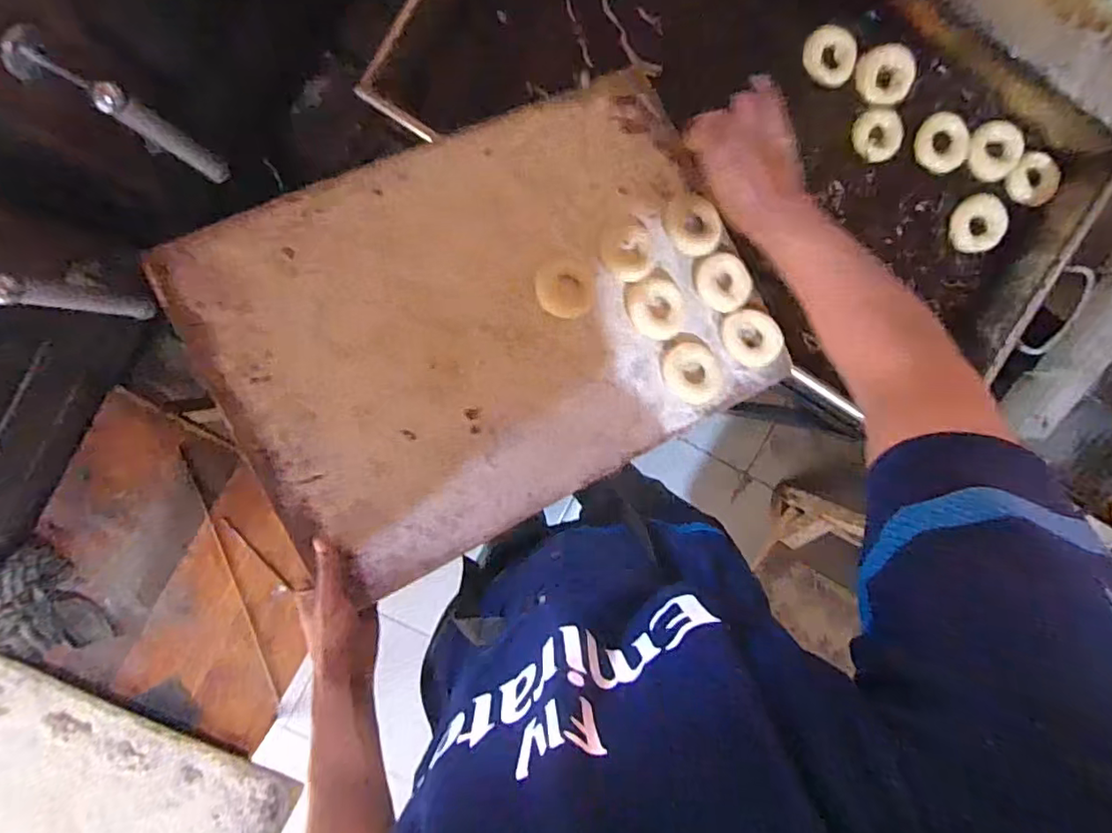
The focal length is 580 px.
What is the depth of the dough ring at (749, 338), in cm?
69.7
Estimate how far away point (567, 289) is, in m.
0.652
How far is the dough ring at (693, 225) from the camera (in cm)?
69.8
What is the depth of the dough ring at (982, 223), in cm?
80.2
